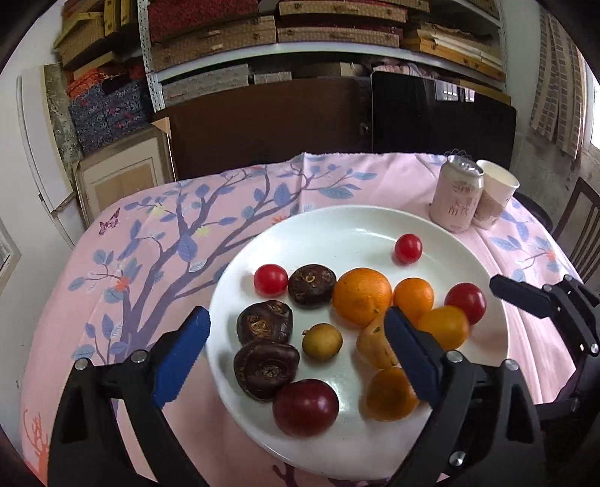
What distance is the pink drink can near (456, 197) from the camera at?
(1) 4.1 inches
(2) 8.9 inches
2

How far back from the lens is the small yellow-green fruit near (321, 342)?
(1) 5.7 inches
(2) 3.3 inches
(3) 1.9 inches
1

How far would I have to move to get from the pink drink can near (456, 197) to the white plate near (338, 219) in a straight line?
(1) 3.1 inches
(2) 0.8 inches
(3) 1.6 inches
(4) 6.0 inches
4

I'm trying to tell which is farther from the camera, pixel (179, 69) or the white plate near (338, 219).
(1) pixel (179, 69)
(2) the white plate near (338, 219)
1

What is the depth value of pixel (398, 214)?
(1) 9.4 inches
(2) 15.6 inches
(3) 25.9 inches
1

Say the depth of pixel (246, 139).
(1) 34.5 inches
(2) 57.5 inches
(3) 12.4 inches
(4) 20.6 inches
1

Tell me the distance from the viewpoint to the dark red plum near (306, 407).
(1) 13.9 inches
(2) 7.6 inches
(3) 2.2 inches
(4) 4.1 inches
4

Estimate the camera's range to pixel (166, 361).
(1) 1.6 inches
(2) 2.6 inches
2

